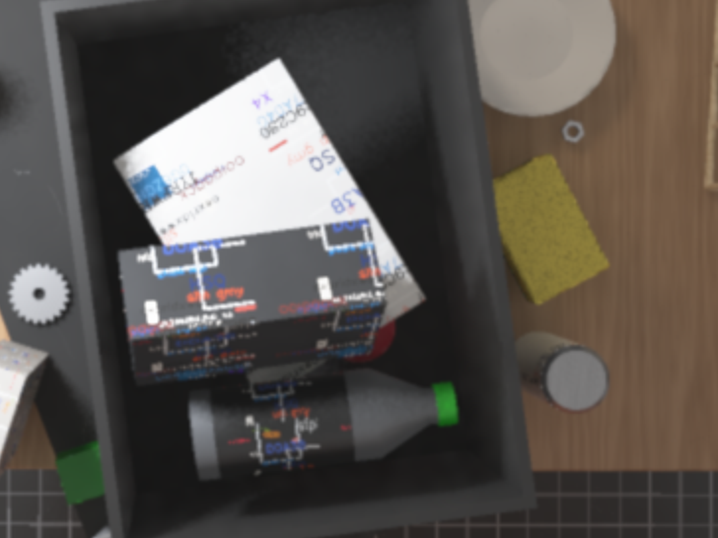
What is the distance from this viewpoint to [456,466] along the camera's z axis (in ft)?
4.130

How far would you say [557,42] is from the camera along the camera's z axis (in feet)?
4.341

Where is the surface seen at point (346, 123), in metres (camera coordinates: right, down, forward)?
(-0.011, -0.123, 1.307)

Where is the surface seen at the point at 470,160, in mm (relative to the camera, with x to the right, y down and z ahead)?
(80, -79, 1129)

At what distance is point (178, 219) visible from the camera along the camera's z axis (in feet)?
3.740

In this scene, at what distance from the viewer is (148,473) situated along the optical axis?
130.1 cm

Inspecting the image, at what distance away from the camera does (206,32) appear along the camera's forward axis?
1.291 m

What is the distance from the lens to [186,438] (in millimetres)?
1303

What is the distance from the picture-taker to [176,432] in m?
1.302

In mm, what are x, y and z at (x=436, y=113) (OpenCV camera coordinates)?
(62, -125, 1242)

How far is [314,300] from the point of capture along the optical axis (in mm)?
1045

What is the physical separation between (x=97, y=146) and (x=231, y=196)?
19.4 cm

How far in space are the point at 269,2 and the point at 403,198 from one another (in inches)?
8.70

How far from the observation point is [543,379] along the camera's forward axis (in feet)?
3.945
